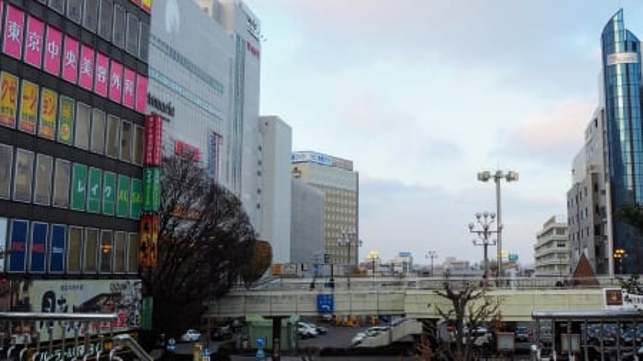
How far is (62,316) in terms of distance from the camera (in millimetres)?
16074

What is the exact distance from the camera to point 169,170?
55.2m

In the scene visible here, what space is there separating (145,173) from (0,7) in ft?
51.1

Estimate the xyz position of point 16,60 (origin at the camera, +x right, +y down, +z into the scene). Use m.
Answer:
(-15.05, -5.93, 35.90)

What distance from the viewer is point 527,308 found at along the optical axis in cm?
4821

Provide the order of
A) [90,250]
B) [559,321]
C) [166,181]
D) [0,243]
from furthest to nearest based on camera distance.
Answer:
[166,181] > [90,250] > [0,243] > [559,321]

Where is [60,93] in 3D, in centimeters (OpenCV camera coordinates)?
(-1407, -471, 3931)

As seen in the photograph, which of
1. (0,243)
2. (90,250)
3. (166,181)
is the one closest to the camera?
(0,243)

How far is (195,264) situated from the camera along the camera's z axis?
174ft

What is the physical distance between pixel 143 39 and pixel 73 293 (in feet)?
58.0

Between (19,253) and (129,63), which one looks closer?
(19,253)

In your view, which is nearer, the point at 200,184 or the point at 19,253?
the point at 19,253

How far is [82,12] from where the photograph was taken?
136 ft

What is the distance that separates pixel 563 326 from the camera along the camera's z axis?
18.3m

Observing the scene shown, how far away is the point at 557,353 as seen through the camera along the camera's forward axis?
1801cm

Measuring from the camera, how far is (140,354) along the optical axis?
58.8 ft

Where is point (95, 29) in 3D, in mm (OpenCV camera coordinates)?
(-13354, -8937, 42743)

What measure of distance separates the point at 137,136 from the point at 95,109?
4.99m

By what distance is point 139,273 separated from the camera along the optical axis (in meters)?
47.4

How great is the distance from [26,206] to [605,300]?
111 ft

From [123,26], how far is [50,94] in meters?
9.25

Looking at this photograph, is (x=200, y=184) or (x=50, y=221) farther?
(x=200, y=184)

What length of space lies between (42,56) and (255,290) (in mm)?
27500
